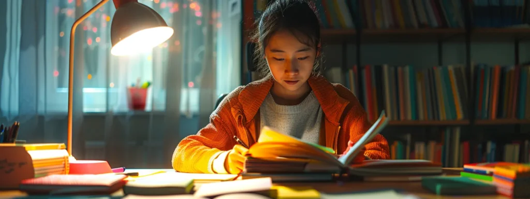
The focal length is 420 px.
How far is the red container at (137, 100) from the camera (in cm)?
214.3
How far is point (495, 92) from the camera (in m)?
2.00
